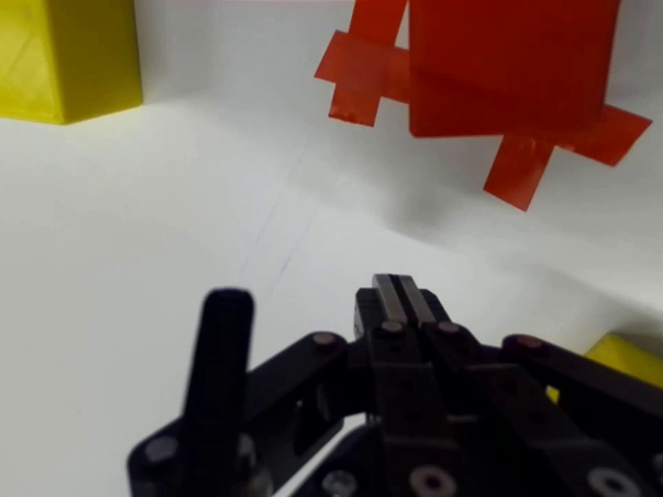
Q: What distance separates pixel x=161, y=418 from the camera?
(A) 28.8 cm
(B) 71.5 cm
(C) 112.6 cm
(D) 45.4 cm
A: A
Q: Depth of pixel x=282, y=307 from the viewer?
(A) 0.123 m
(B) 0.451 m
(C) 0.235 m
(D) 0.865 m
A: C
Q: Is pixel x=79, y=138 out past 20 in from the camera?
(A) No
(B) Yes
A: A
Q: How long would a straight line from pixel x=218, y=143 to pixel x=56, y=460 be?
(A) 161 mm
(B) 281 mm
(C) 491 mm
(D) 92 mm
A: B
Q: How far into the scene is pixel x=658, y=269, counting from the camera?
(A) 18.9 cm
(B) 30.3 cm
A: A
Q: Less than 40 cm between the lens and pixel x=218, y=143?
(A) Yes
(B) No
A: A
